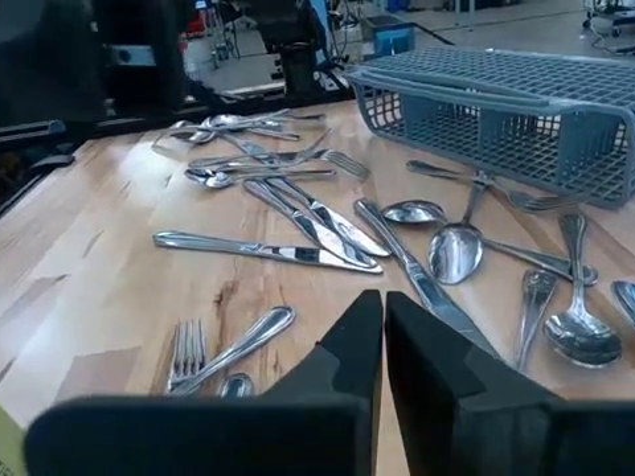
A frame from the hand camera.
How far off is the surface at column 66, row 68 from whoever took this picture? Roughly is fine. 19 cm
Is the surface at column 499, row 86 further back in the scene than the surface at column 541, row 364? yes
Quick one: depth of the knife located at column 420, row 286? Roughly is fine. 30 cm
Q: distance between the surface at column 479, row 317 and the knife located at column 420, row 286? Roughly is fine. 5 cm
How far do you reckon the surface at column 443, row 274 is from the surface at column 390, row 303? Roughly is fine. 23 cm
